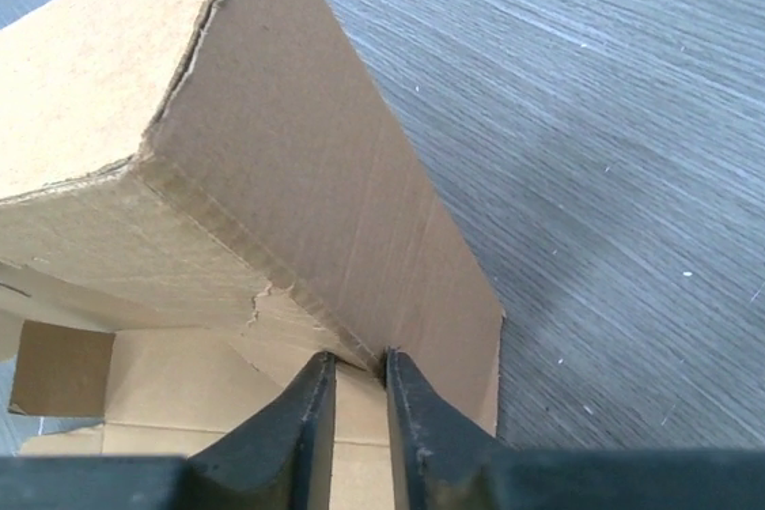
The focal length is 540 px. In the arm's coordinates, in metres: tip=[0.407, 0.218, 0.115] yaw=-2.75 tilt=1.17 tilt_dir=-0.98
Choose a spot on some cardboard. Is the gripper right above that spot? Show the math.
Cardboard: at (174, 150)
Spot straight below the gripper: (357, 359)
Error right in the picture ≈ 0.011 m (measured parallel to the ground, though from here the point appears left of the landing spot)
Error up in the picture ≈ 0.020 m
Picture right, in the arm's axes = (cos(yaw), sin(yaw)) = (cos(-2.75), sin(-2.75)) = (-0.924, -0.382)
Picture up, in the arm's axes = (-sin(yaw), cos(yaw)) = (0.382, -0.924)
Move = error right · picture right + error up · picture up = 0.011 · (-0.924, -0.382) + 0.020 · (0.382, -0.924) = (-0.003, -0.023) m
Goal = tip + move = (0.407, 0.218) + (-0.003, -0.023) = (0.404, 0.195) m
Length of the move = √((-0.003)² + (-0.023)²) = 0.023 m
Lined up (within 0.02 m)? 0.023 ≥ 0.02, so no
